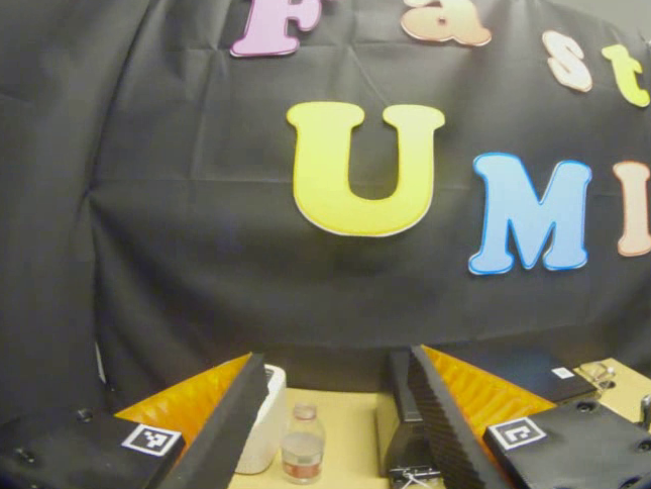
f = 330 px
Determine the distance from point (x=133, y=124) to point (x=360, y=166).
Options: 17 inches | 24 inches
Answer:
24 inches
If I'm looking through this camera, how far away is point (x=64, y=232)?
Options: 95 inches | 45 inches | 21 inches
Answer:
21 inches
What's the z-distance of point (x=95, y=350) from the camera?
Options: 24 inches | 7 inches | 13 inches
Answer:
24 inches
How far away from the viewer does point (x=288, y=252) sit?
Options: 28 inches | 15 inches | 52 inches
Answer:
28 inches
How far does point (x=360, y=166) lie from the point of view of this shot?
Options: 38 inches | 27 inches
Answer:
27 inches
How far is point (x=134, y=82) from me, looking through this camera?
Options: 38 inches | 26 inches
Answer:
26 inches
